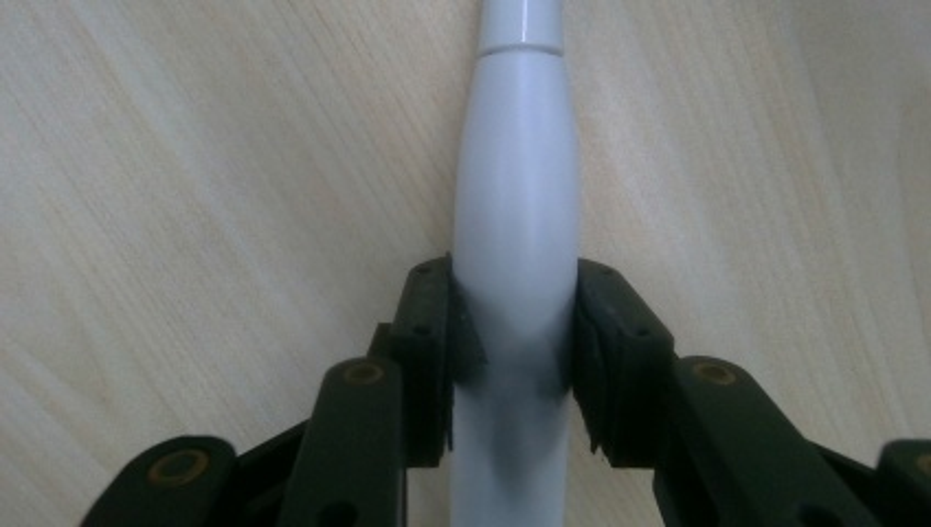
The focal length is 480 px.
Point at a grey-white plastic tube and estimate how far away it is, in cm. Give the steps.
Location: (514, 238)
Edge pixels: (453, 261), (575, 265)
Size in the image = sqrt((575 - 453)**2 + (265 - 261)**2) = 122 px
Real size ~ 2.2 cm
Depth = focal length * real size / size in the image = 480 * 2.2 / 122 = 8.7 cm
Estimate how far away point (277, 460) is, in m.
0.07
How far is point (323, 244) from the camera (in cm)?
11.0
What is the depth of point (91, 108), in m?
0.10
